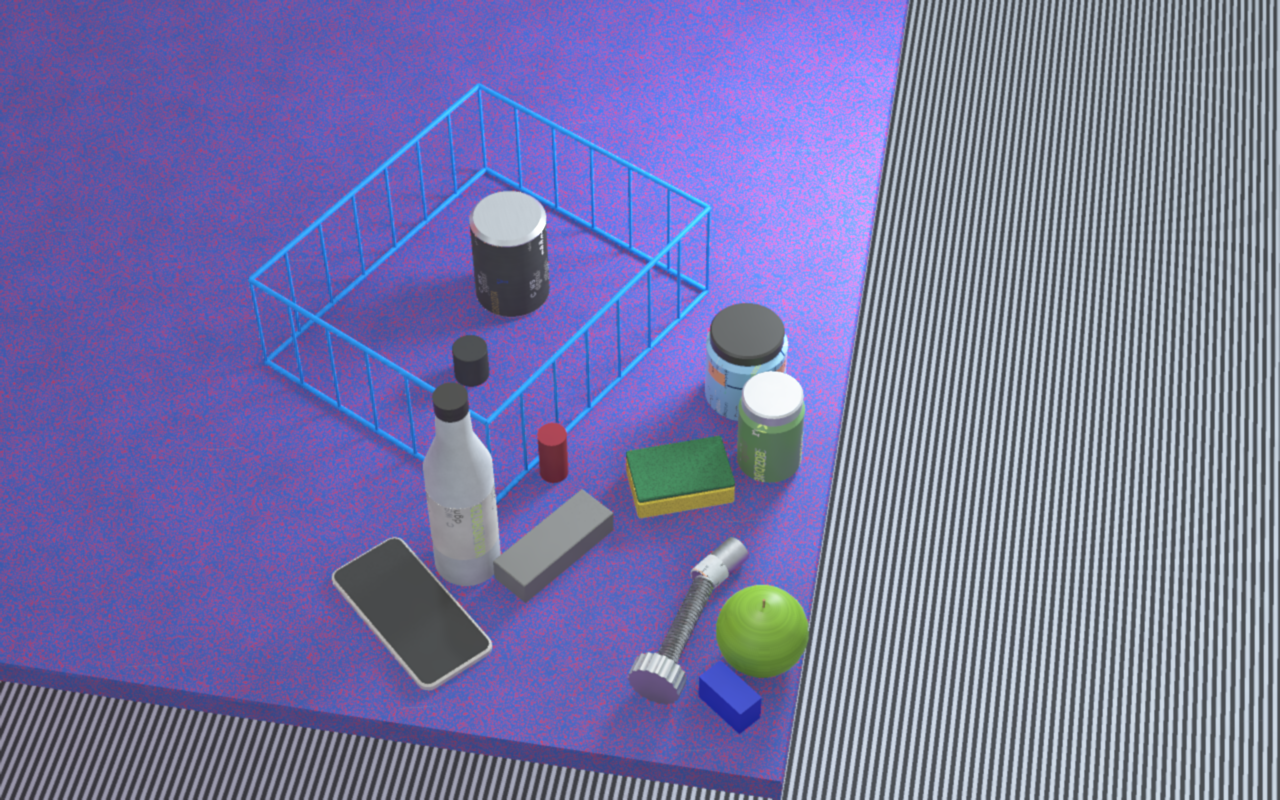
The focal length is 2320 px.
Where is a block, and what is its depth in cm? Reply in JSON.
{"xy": [553, 545], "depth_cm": 208.7}
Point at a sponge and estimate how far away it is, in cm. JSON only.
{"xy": [680, 476], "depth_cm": 213.3}
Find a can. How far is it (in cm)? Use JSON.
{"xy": [510, 254], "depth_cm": 222.6}
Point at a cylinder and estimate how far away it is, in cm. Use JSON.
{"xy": [470, 360], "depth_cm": 221.4}
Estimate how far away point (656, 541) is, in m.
2.123
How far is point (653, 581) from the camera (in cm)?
209.4
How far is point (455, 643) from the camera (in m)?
2.043
